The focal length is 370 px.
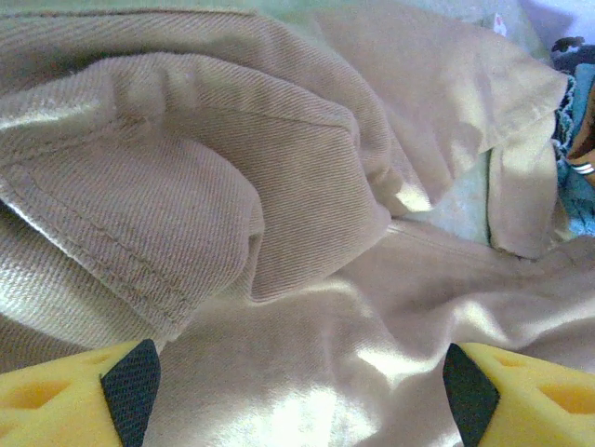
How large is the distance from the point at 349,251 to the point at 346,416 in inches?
4.55

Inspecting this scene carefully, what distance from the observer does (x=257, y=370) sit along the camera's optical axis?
19.8cm

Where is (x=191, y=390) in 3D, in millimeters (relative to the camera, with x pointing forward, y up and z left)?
(175, -81, 51)

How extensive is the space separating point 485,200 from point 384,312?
0.685ft

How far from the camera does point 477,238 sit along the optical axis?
376 mm

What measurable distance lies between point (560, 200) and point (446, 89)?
296 mm

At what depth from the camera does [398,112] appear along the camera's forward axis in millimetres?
304

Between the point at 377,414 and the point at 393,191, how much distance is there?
15.6cm

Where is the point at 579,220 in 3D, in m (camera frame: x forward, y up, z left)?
(0.534, 0.004, -0.417)

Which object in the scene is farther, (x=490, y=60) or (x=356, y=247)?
(x=490, y=60)

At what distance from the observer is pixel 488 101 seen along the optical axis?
1.362ft

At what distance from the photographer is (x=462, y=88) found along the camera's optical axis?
0.38 metres

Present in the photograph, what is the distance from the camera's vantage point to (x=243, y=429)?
0.620ft

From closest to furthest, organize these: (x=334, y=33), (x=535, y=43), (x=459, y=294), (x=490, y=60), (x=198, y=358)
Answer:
(x=198, y=358), (x=334, y=33), (x=459, y=294), (x=490, y=60), (x=535, y=43)

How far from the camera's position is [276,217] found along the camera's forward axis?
0.567 ft

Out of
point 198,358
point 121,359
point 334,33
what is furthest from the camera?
point 334,33

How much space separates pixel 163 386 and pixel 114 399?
100 millimetres

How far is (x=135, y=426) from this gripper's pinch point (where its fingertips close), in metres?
0.04

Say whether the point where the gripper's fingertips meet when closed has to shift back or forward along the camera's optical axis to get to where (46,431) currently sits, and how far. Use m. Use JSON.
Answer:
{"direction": "back", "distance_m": 0.038}

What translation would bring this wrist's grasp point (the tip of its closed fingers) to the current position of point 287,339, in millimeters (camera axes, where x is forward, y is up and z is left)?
(117, -38, 7)

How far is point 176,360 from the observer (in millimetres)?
171

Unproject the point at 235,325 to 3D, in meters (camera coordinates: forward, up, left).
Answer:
(0.193, -0.054, 0.033)

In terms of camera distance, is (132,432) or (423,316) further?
(423,316)

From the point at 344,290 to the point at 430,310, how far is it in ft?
0.35

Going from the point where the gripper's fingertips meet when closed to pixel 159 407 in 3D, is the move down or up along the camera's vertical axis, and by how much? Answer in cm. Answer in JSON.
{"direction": "down", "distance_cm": 5.4}

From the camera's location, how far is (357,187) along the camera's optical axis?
0.17 meters

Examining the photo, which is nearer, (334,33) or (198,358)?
(198,358)
